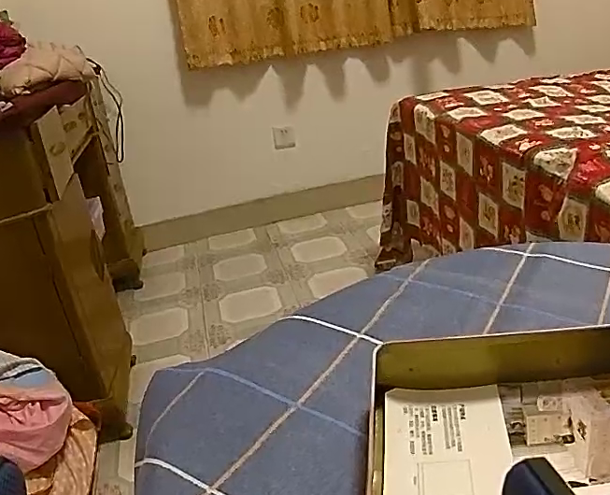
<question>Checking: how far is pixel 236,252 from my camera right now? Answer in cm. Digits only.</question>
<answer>221.6</answer>
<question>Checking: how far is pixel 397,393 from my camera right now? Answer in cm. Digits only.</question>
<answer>38.3</answer>
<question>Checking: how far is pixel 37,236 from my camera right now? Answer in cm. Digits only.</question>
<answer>107.5</answer>
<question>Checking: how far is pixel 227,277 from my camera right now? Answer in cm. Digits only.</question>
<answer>203.3</answer>
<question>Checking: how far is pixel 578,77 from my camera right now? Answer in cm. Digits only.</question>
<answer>150.4</answer>
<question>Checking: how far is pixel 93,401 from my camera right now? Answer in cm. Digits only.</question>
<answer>123.4</answer>
